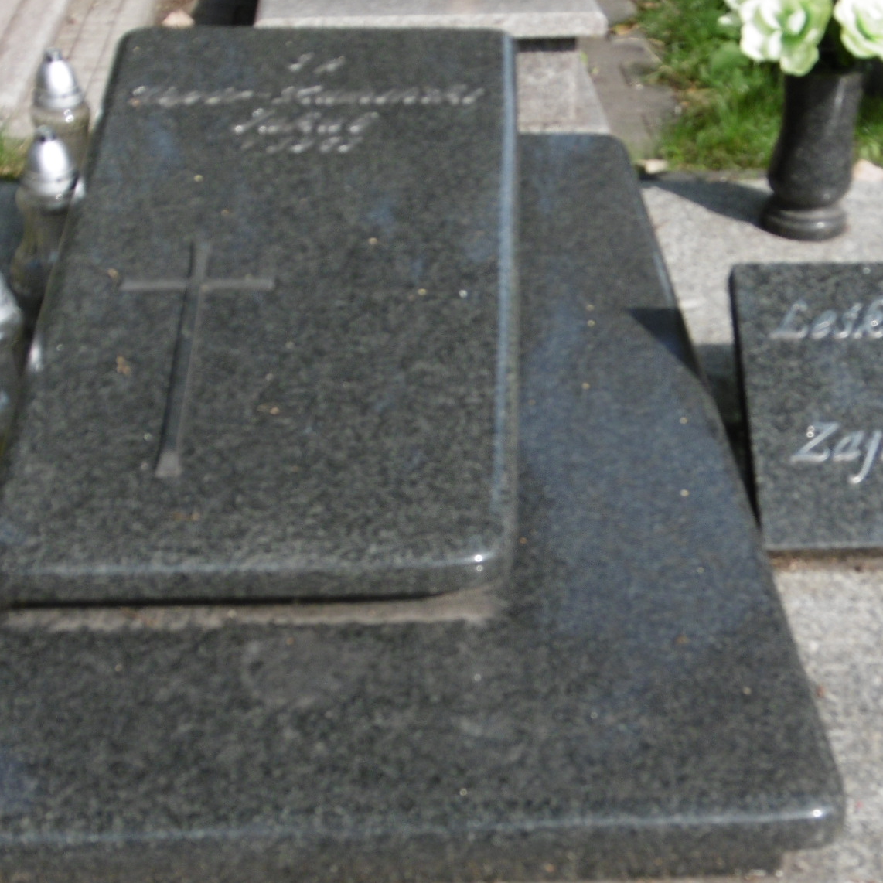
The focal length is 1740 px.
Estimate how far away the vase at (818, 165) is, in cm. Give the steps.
Endpoints: (820, 69), (799, 240)
Actual size ≈ 29.6 cm
Size in pixels = sqrt((820 - 799)^2 + (240 - 69)^2) = 172 px
Distance from the camera = focal length * actual size / size in pixels = 1740 * 29.6 / 172 = 299.4 cm
